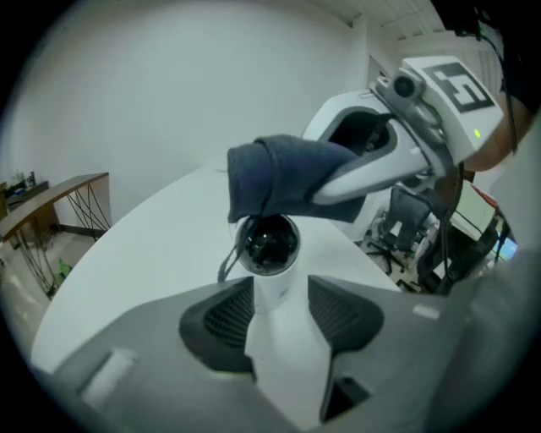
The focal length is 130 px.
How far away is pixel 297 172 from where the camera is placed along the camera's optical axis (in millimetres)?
89

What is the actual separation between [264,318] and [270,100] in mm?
1140

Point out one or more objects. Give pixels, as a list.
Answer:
- dark blue cloth (279,180)

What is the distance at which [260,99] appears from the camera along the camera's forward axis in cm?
72.5

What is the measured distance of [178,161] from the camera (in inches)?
30.10

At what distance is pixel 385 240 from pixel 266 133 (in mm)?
1613

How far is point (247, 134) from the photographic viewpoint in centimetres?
83.0

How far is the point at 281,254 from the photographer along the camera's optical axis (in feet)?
0.33

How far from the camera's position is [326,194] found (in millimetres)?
99

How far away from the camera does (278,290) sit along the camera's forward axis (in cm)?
11.3

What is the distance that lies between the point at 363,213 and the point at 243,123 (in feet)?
4.91

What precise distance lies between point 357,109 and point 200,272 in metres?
0.28

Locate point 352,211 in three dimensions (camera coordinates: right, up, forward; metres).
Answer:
(0.075, 0.004, 0.115)

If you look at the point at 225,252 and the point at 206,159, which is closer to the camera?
the point at 225,252

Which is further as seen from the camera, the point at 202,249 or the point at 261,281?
the point at 202,249

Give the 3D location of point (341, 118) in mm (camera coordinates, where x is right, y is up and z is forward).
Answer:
(64, 94, 99)

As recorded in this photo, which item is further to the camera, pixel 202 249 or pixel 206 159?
pixel 206 159

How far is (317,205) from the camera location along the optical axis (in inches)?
4.35
